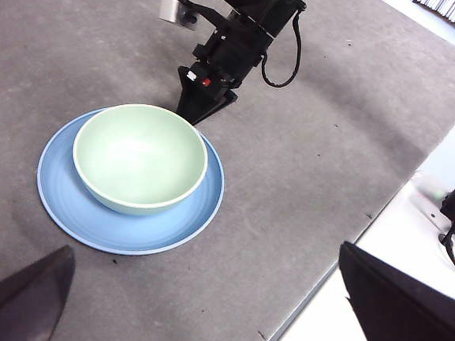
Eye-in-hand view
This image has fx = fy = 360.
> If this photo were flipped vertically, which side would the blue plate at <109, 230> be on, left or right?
left
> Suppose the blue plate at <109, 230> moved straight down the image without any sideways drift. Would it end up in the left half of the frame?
yes
